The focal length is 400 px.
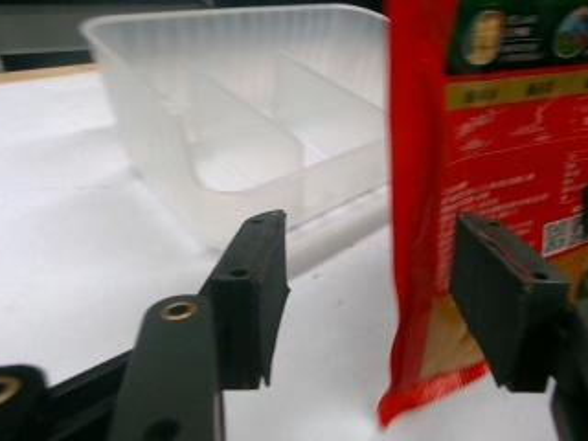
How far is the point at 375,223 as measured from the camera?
0.272 metres

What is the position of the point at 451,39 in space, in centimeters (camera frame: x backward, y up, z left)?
(-10.7, 5.0, -4.4)

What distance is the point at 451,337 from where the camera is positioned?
15.2cm

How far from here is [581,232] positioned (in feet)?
0.499

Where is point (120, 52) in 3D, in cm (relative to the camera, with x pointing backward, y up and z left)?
(-25.9, 10.5, 10.8)

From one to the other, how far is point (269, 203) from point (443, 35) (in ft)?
0.438

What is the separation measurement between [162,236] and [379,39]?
0.248 metres

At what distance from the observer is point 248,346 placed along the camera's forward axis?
7.3 centimetres

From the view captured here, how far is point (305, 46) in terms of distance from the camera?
358 mm

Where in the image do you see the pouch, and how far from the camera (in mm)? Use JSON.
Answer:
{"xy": [548, 157], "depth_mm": 134}

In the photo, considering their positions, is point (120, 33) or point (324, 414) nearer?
point (324, 414)

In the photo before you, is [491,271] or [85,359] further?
[85,359]

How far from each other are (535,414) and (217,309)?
0.184m

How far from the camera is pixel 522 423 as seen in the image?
0.175m

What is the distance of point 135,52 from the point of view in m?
0.266

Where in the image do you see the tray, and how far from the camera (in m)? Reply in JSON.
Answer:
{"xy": [243, 101], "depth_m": 0.249}

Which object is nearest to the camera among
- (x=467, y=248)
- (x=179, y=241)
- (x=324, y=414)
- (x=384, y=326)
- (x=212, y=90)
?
(x=467, y=248)

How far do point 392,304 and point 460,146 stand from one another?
122 millimetres

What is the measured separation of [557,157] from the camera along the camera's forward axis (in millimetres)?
135
